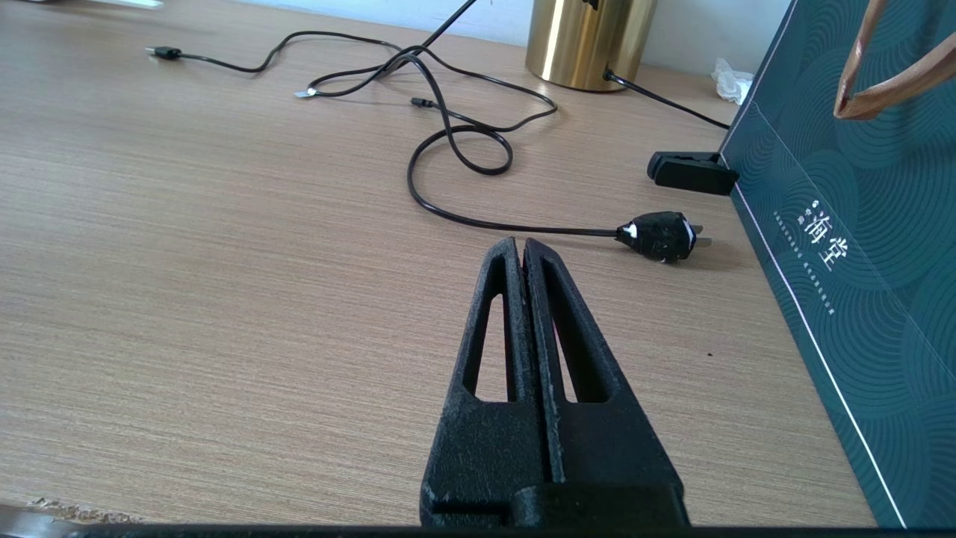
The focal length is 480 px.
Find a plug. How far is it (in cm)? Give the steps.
Position in the image: (659, 234)
Endpoints: (615, 237), (697, 237)
Apparent span = 697 - 615 = 82 px
True span ~ 5.2 cm
Distance from the camera = focal length * true span / apparent span = 480 * 5.2 / 82 = 30.4 cm
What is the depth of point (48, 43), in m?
0.443
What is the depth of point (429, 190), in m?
0.345
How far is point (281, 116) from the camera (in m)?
0.395
